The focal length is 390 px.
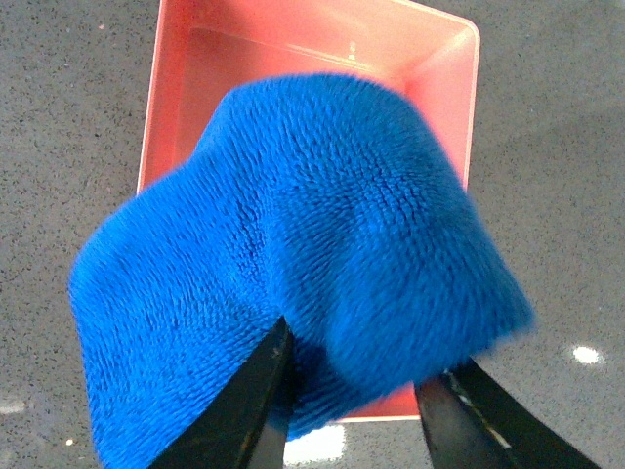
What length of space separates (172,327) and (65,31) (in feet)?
1.042

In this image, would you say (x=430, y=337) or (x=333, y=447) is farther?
(x=333, y=447)

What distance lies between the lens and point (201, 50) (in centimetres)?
33.7

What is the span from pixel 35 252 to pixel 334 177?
0.297 meters

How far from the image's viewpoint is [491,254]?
84 mm

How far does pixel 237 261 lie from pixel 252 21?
0.962 feet

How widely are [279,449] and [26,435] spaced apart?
0.316m

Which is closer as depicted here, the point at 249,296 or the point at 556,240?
the point at 249,296

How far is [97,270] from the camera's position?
0.127 m

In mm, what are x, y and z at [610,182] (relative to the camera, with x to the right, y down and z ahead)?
(393, -75, 507)

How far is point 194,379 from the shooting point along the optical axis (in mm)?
105

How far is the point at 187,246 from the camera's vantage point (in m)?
0.120

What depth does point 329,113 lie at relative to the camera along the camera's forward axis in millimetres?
104

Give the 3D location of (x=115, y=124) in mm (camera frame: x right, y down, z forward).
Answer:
(-163, -95, 319)

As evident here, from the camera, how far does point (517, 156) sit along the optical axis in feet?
1.491

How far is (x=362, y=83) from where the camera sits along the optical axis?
110 millimetres

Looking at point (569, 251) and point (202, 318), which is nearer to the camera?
point (202, 318)
